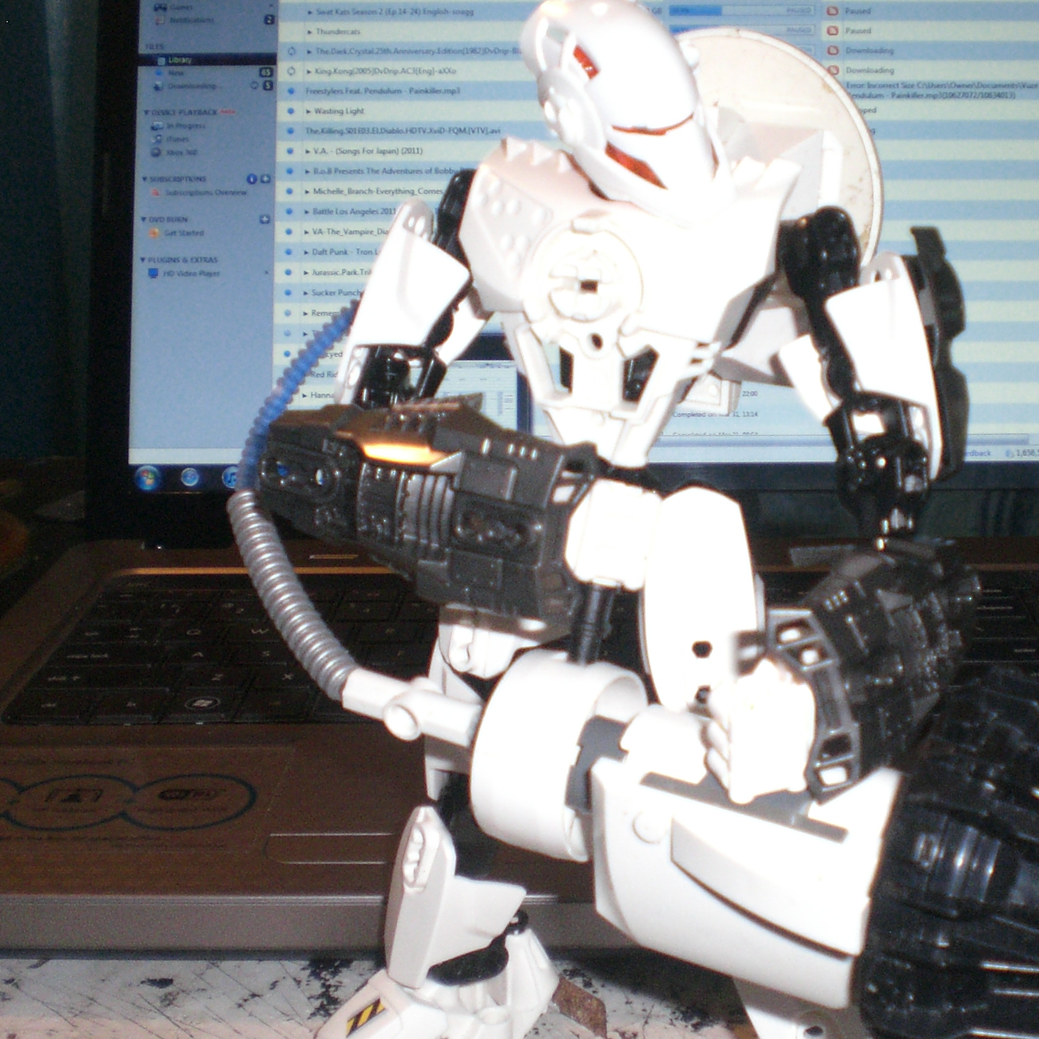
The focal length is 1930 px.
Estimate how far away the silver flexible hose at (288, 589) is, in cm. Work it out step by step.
Opposite edges: (228, 499), (342, 691)
True size: about 4.1 cm
Apparent size = sqrt((342 - 228)^2 + (691 - 499)^2) = 223 px
Depth = focal length * true size / apparent size = 1930 * 4.1 / 223 = 35.5 cm
